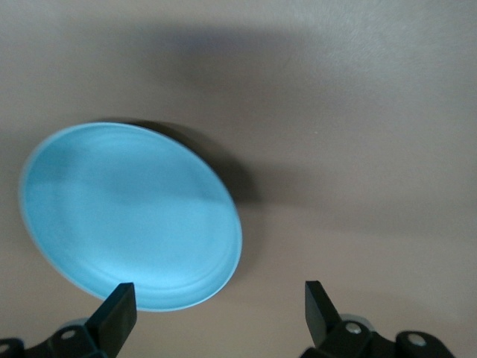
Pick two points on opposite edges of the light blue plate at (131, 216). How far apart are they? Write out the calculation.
True size ~ 20.6 cm
Opposite edges: (26, 164), (235, 269)
Size in pixels = sqrt((235 - 26)**2 + (269 - 164)**2) = 234 px
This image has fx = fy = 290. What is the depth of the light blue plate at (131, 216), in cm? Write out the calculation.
Depth = focal length * true size / size in pixels = 290 * 20.6 / 234 = 25.5 cm
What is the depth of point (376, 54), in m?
0.202
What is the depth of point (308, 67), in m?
0.211
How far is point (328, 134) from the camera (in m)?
0.231
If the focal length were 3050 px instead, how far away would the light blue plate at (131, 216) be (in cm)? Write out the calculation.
Depth = focal length * true size / size in pixels = 3050 * 20.6 / 234 = 268.5 cm
